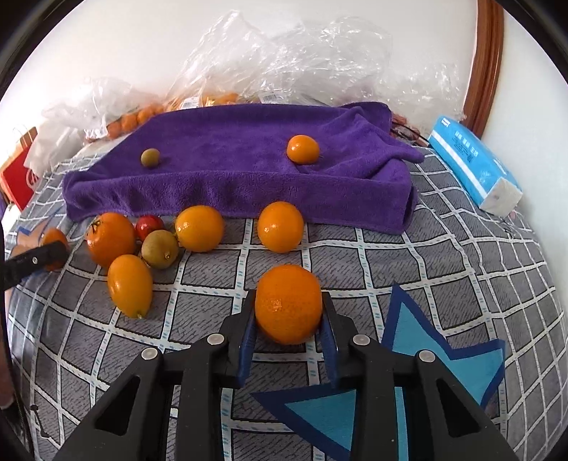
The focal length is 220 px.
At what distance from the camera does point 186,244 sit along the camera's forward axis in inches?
5.33

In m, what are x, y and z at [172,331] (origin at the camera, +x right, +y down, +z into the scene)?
(-0.065, 0.058, 0.107)

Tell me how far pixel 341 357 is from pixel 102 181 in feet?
0.746

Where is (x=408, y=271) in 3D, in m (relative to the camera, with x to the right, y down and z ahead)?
(0.087, 0.028, 0.135)

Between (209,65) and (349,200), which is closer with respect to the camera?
(349,200)

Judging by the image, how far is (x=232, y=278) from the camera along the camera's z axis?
13.5 centimetres

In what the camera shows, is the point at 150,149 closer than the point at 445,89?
Yes

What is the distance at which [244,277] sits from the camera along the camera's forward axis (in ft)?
0.445

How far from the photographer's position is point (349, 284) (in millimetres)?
133

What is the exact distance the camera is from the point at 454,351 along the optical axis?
0.092 meters

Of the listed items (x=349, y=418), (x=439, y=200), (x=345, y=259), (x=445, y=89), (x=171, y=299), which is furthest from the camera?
(x=445, y=89)

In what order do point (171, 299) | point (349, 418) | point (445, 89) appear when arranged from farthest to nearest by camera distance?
point (445, 89)
point (171, 299)
point (349, 418)

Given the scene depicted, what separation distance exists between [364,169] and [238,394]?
200 mm

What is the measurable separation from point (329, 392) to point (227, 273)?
94 millimetres

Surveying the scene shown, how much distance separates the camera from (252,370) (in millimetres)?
94

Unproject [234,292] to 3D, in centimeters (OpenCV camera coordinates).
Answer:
(-3.0, 3.7, 12.8)

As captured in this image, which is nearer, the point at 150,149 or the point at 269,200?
the point at 269,200

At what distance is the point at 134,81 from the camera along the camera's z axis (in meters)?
0.369

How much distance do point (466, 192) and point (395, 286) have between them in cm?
18.9

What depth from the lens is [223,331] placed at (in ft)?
0.266

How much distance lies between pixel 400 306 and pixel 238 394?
10.7 centimetres

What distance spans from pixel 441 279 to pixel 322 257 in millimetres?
91

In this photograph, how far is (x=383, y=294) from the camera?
5.03 inches
